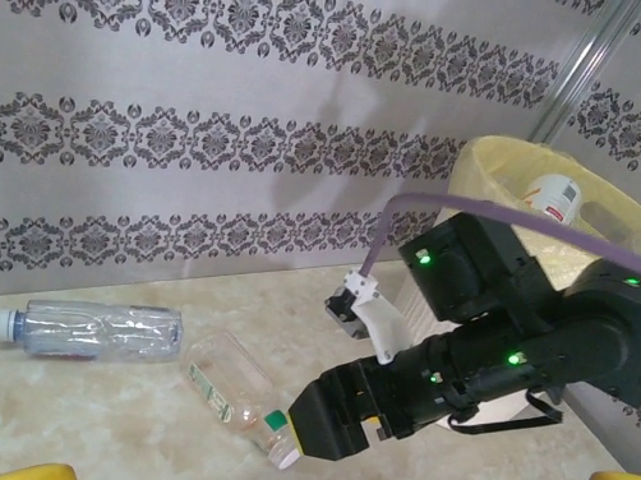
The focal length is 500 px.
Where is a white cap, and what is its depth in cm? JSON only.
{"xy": [5, 318], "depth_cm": 49.4}
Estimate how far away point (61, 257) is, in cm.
56.7
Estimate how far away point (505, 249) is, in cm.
30.4
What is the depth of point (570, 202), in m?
0.560
